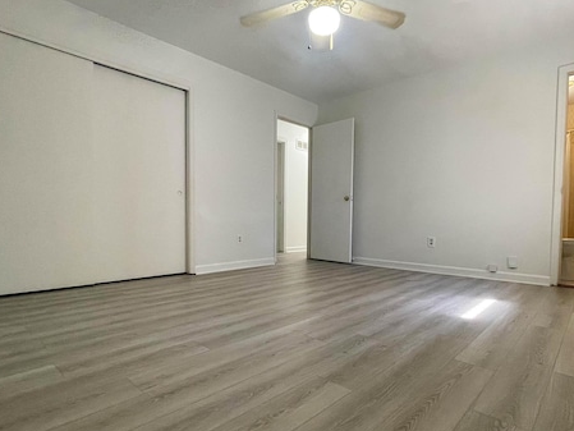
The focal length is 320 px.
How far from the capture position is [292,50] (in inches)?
139

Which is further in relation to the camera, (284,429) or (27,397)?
(27,397)

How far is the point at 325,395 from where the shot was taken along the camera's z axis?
1114mm

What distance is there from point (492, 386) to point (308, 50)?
135 inches

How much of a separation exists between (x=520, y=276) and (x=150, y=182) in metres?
4.04

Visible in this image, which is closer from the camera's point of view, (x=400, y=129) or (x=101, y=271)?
(x=101, y=271)

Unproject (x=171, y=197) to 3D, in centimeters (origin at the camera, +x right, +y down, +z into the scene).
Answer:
(-127, -18, 373)

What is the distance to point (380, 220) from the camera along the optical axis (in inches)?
170

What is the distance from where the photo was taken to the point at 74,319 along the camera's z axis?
2084 millimetres

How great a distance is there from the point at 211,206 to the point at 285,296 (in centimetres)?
177

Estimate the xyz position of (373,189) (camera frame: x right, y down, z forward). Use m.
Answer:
(1.25, -0.34, 4.42)

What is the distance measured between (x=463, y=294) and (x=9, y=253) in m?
3.78

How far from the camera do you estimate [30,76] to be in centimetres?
285

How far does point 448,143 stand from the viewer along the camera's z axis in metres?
3.72

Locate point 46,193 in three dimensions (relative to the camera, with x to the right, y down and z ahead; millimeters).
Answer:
(-2019, -169, 2909)

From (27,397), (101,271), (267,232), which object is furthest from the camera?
(267,232)

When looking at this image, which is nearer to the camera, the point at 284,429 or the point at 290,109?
the point at 284,429

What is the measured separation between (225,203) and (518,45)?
3620mm

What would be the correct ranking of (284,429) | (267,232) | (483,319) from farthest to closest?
(267,232), (483,319), (284,429)

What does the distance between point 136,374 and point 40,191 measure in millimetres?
2288

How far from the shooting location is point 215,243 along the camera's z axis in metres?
4.00

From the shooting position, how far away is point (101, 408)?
108cm

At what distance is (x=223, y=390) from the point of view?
117cm
